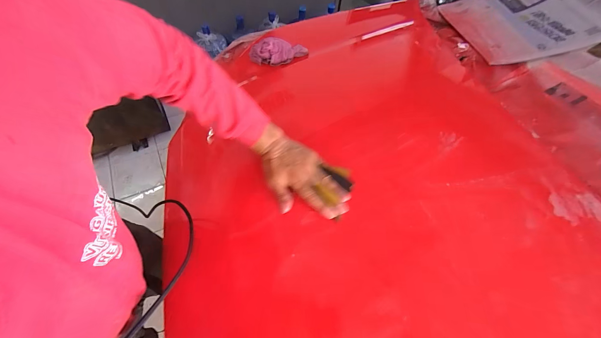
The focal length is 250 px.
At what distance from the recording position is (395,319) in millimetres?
367

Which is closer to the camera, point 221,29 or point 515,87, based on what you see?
point 515,87

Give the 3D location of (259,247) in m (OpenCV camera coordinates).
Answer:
(-0.070, 0.135, 0.437)

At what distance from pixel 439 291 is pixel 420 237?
83 millimetres

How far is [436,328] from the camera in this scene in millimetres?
359

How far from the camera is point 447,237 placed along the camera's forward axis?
0.42 meters

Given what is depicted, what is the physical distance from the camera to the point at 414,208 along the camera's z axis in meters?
0.45

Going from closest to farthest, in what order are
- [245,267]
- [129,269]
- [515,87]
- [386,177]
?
[129,269], [245,267], [386,177], [515,87]

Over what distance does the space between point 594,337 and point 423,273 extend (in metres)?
0.23

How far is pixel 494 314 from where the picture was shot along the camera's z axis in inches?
14.47

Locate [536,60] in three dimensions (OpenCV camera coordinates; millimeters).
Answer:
(574, -263, 614)

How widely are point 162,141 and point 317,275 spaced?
165.1cm

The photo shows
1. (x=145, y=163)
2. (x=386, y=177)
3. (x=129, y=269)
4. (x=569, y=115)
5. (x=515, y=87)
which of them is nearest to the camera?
(x=129, y=269)

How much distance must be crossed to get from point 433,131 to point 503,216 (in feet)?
0.67

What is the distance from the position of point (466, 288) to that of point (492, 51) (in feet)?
2.00

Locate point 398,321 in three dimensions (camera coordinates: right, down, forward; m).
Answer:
(0.142, 0.220, 0.366)

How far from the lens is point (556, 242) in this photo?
41.0cm

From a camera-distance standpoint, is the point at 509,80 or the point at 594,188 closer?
the point at 594,188

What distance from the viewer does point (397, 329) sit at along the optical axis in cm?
36.0

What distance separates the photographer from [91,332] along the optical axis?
0.28 meters

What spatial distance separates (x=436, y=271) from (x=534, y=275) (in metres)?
0.14

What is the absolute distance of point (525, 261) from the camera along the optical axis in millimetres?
397
